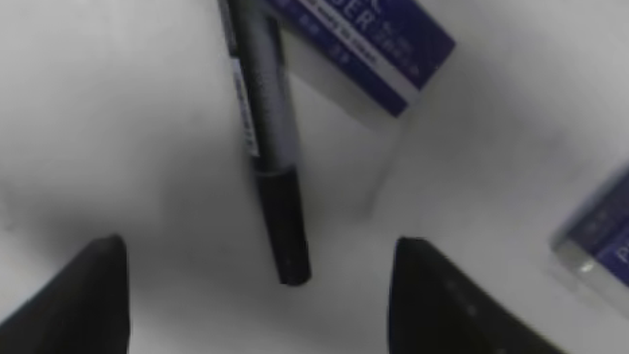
<question>In which direction and by how much should the end effector translate sideways to align with the blue-labelled eraser @ (354,15)? In metres, please.</question>
<answer>Should be 0.018 meters to the right.</answer>
<question>In which direction and by how much should the end effector translate sideways to align with the black pen @ (248,66)? In metres, please.</question>
<answer>Should be 0.002 meters to the left.</answer>
<question>Quick check: fingertips to the blue-labelled eraser @ (354,15), along the approach axis, how far? In metres, please.</question>
<answer>Approx. 0.021 meters.</answer>
<question>How much approach distance remains between the fingertips and the black pen @ (248,66)? In metres, please.</question>
<answer>0.026 meters forward.</answer>
<question>Given the wrist camera frame, should the end effector be moved up or down to point directly at the black pen @ (248,66)?</question>
<answer>Move the hand up.</answer>
